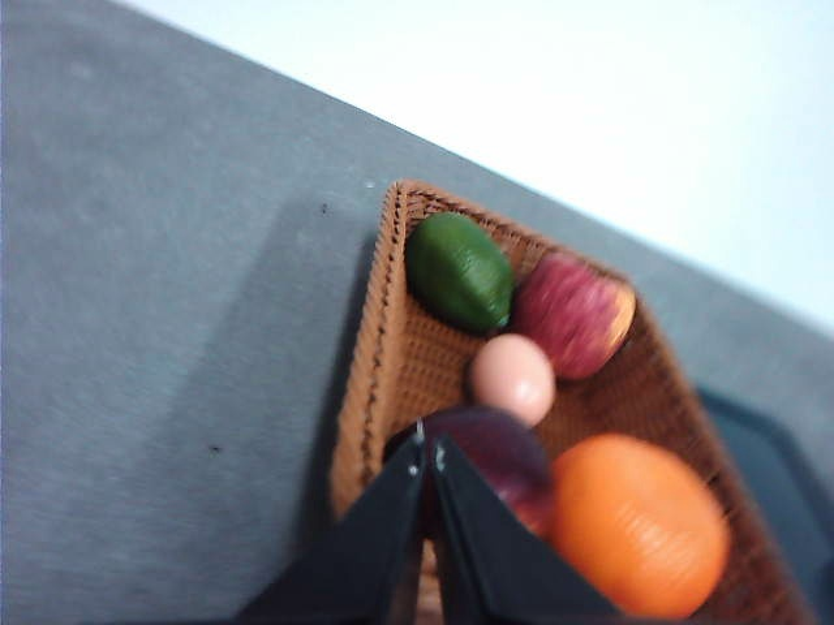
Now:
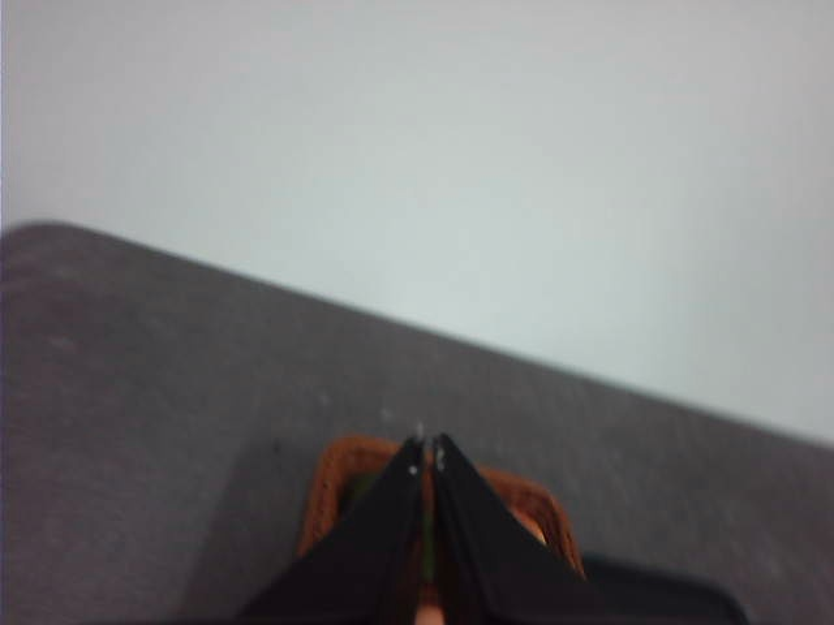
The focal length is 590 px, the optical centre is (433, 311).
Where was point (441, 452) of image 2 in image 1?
on the gripper
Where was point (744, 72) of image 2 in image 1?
out of view
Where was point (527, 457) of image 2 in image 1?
hidden
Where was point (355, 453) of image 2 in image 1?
[422, 198]
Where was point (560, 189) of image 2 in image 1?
[636, 3]
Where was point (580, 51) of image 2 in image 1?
out of view
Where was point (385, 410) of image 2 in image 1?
hidden
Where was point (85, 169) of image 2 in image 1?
out of view
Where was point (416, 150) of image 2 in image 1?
out of view
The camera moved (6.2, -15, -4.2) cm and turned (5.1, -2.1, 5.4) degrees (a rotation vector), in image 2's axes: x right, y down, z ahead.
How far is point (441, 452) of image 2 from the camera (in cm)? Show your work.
Same point in image 1: it moves with the camera, so can't triangulate
Depth ≈ 11.7 cm
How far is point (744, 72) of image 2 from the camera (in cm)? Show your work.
Same point in image 1: out of view, so can't triangulate
Depth ≈ 64.8 cm
